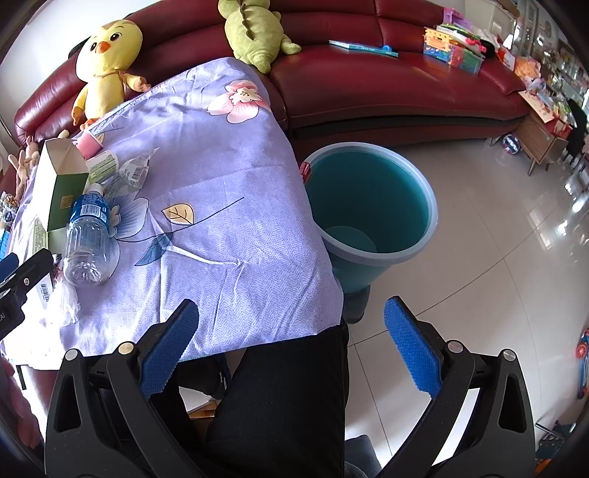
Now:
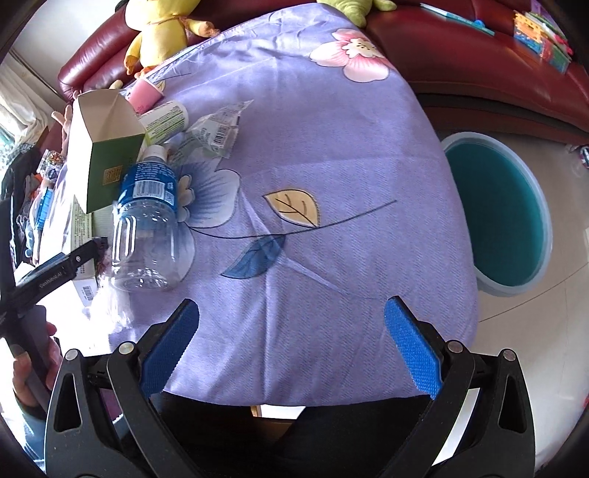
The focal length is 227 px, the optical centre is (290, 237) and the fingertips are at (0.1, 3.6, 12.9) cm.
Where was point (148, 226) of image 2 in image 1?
[89, 234]
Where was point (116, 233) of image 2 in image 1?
[69, 240]
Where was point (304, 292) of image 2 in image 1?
[184, 266]
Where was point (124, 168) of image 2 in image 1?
[75, 197]
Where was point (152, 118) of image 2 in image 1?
[93, 163]
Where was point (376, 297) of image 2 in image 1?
[230, 261]
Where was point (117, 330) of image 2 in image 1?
[66, 322]
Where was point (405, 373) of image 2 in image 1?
[260, 315]
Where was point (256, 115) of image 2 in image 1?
[163, 159]
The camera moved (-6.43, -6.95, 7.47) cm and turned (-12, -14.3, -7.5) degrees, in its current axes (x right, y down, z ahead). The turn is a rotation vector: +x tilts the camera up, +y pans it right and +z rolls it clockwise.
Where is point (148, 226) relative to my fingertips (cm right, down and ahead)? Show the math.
In image 1: (89, 234)
Lens distortion: too large to triangulate
Estimated depth ≈ 16.0 cm
Right of the camera ≈ -11.8 cm
Down from the camera ≈ -0.9 cm
Offset = (right, down, depth) - fingertips = (-11.8, -0.9, 16.0) - (0.1, 3.6, 12.9) = (-11.9, -4.5, 3.1) cm
Between the fingers? no
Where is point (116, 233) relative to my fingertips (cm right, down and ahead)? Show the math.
In image 1: (69, 240)
Lens distortion: too large to triangulate
Estimated depth ≈ 15.5 cm
Right of the camera ≈ -15.2 cm
Down from the camera ≈ -0.4 cm
Offset = (right, down, depth) - fingertips = (-15.2, -0.4, 15.5) - (0.1, 3.6, 12.9) = (-15.3, -4.0, 2.6) cm
Between the fingers? no
